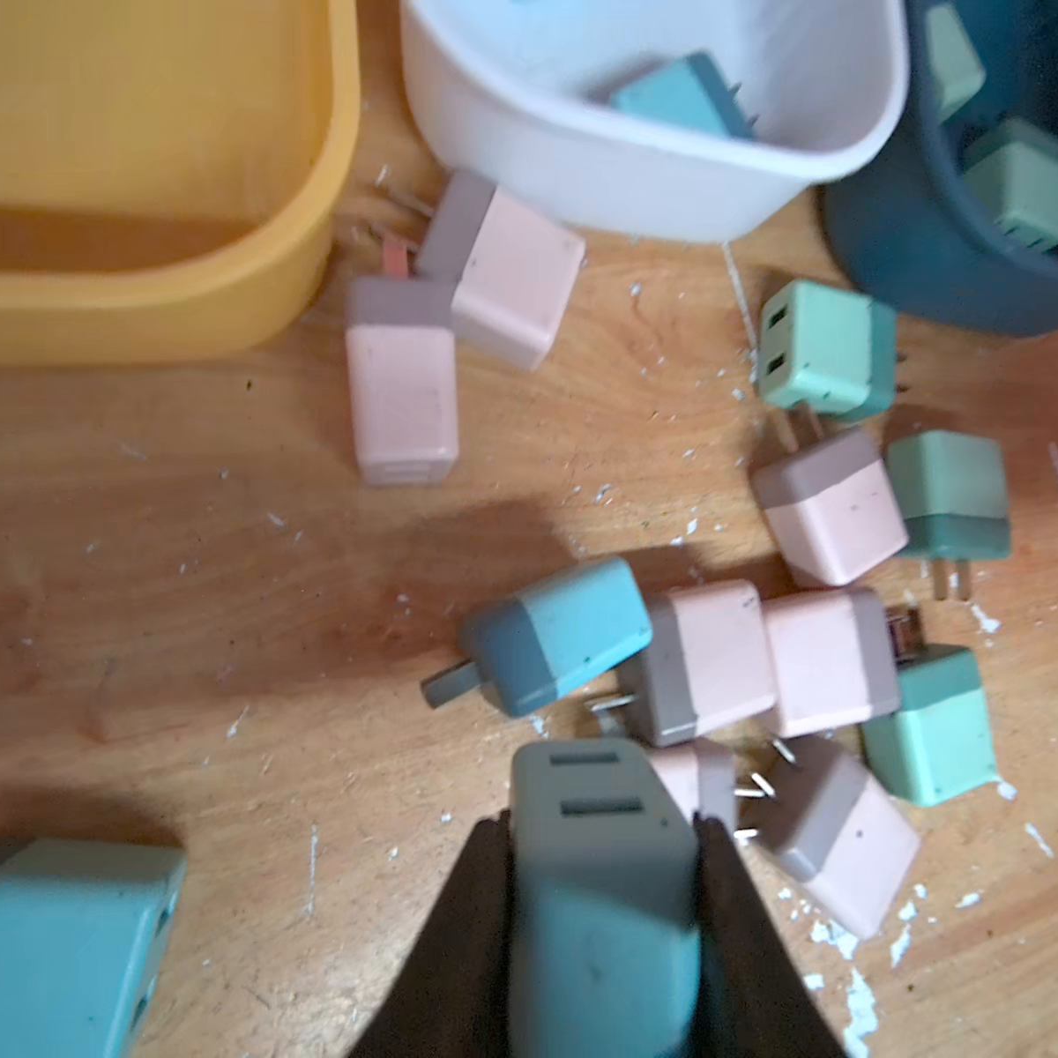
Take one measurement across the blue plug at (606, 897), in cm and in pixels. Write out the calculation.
Actual span ≈ 2.3 cm
Opposite edges: (515, 897), (696, 897)
Span in the image = 696 - 515 = 181 px
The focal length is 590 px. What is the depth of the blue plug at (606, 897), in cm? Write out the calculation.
Distance = focal length × actual span / span in the image = 590 × 2.3 / 181 = 7.5 cm
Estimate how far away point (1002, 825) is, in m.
0.25
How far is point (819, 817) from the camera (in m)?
0.19
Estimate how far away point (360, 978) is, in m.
0.16
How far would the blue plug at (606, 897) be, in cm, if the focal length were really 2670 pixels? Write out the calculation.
Distance = focal length × actual span / span in the image = 2670 × 2.3 / 181 = 33.9 cm
